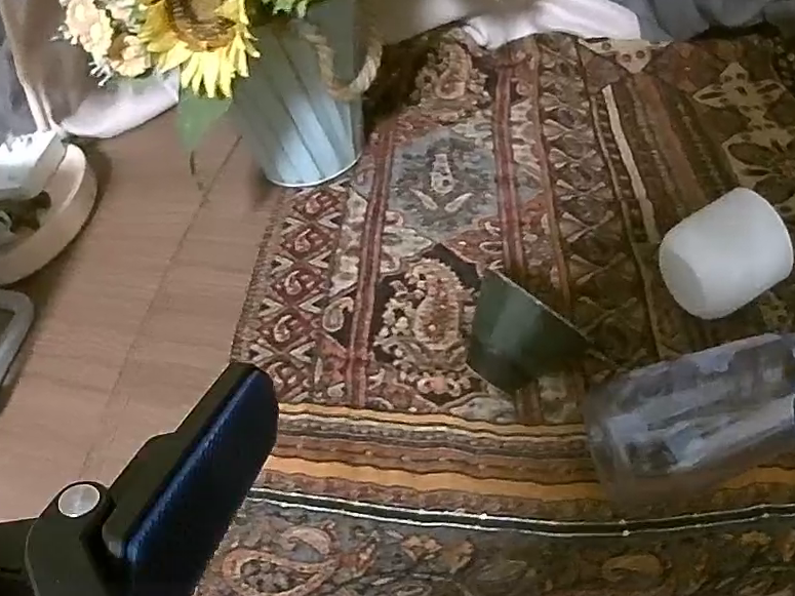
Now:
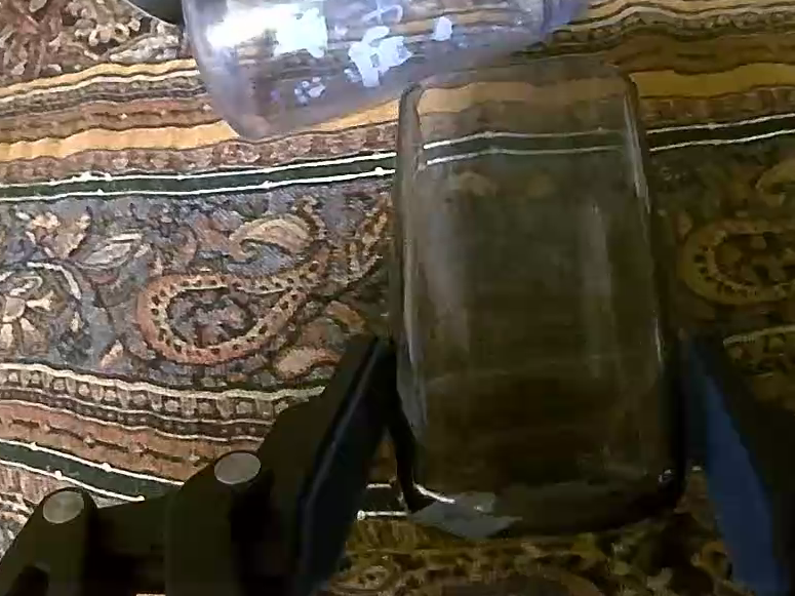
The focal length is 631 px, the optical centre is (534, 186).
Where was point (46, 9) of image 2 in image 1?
[347, 334]
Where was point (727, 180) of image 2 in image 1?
out of view
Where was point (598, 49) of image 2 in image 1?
out of view
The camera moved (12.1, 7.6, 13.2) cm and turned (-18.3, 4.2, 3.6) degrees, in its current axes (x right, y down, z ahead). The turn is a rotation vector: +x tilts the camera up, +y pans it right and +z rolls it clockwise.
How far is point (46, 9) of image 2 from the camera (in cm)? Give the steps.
Same point in image 1: (347, 334)
Lens distortion: too large to triangulate
Estimated depth ≈ 26.0 cm
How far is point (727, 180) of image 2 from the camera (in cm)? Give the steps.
Same point in image 1: out of view, so can't triangulate
Estimated depth ≈ 19.4 cm
